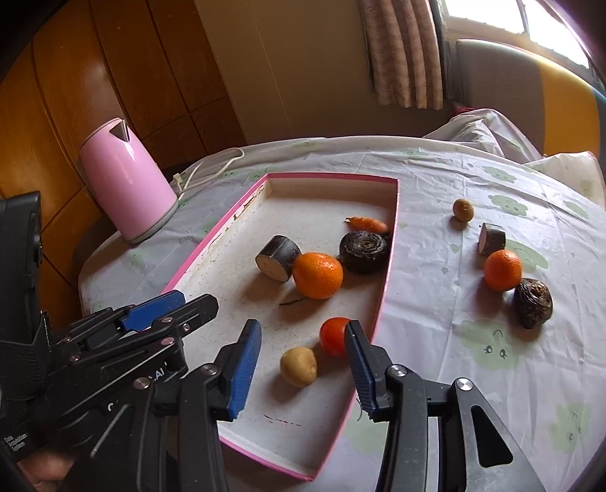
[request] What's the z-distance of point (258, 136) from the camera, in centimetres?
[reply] around 152.5 cm
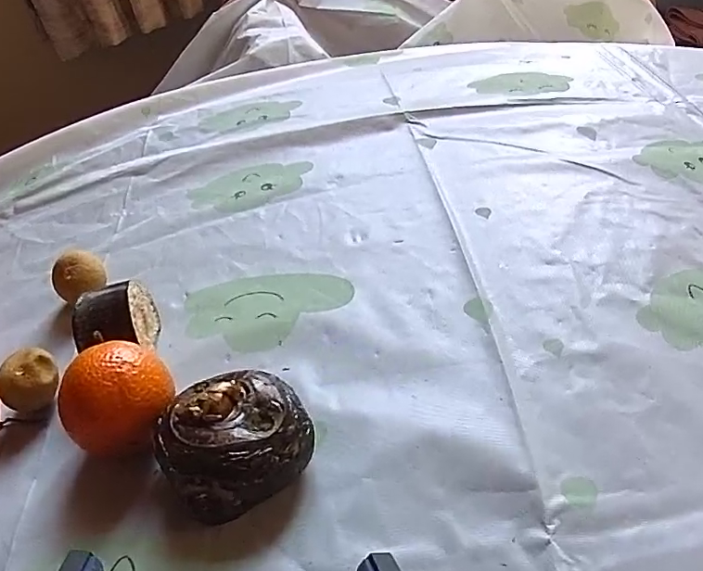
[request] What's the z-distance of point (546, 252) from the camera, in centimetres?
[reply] around 22.5 cm
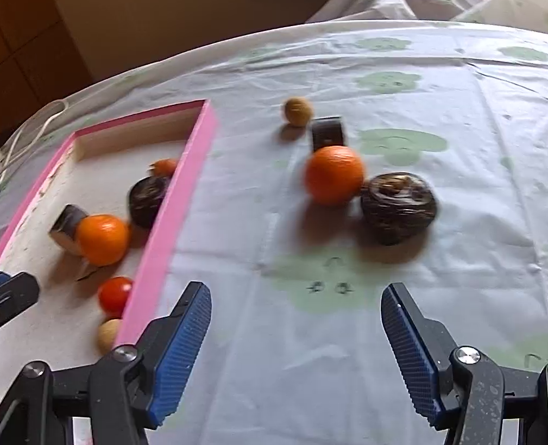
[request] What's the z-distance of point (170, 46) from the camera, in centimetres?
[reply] around 130.9 cm
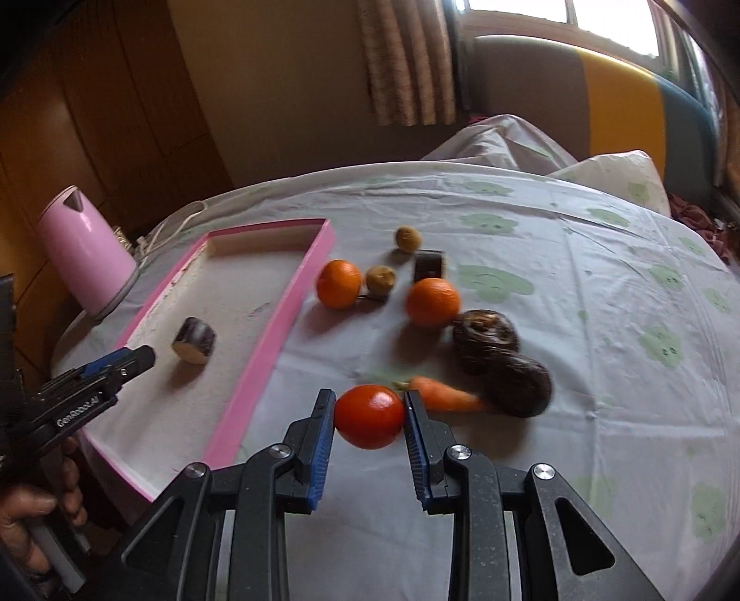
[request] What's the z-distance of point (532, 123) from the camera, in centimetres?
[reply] around 64.6 cm
